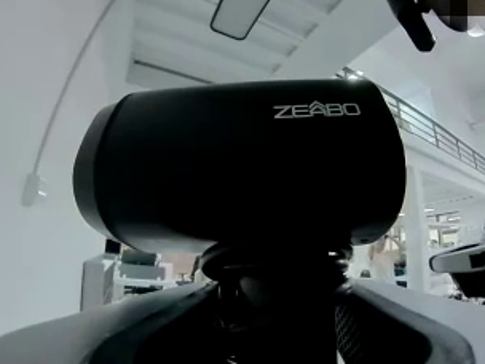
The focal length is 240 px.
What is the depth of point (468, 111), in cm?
524.9
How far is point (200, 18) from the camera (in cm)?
130.8
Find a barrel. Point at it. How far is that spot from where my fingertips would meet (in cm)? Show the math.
Where the fingertips would meet: at (290, 275), depth ~ 11.0 cm
Barrel: at (238, 162), depth ~ 9.0 cm
Forward = object depth - fingertip depth = 9.0 - 11.0 = -2.0 cm
Right of the fingertips ~ -2.1 cm
Down from the fingertips ~ -5.4 cm
Distance = sqrt(forward**2 + right**2 + down**2) = sqrt((-2.0)**2 + (-2.1)**2 + (-5.4)**2) = 6.1 cm
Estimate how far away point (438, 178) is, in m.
3.35
